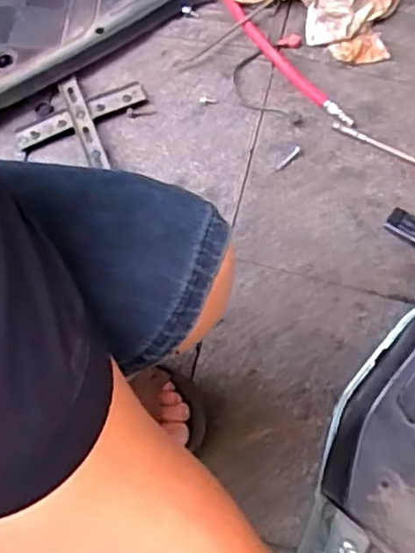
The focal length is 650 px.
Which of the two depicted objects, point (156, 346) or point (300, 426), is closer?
point (156, 346)

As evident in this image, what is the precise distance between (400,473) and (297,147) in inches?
21.43

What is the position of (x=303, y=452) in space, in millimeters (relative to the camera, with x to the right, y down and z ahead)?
(110, 199, 751)

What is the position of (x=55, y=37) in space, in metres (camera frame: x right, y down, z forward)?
(-0.212, -0.334, 0.887)

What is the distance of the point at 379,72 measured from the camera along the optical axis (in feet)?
2.87

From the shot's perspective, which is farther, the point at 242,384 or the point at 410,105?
the point at 410,105

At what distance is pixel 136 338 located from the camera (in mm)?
327

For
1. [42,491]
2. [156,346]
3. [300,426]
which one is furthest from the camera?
[300,426]

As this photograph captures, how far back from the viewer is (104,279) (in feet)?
1.04

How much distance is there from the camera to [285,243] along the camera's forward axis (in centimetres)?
80.5

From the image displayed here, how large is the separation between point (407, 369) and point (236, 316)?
41.1cm

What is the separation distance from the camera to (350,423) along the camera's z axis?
15.47 inches

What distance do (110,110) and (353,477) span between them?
0.64 meters

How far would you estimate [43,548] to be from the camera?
23.9 cm

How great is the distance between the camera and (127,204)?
33.4 cm

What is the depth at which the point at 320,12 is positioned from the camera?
87.3 cm

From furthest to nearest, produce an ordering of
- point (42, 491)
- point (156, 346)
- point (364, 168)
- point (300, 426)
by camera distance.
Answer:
point (364, 168) > point (300, 426) > point (156, 346) > point (42, 491)

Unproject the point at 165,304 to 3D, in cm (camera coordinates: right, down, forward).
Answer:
(-2.1, 1.4, 32.6)

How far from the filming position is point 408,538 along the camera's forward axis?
36.9cm

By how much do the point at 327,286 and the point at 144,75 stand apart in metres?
0.39

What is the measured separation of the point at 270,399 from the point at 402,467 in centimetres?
38.9

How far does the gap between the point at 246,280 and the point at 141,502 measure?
0.57m
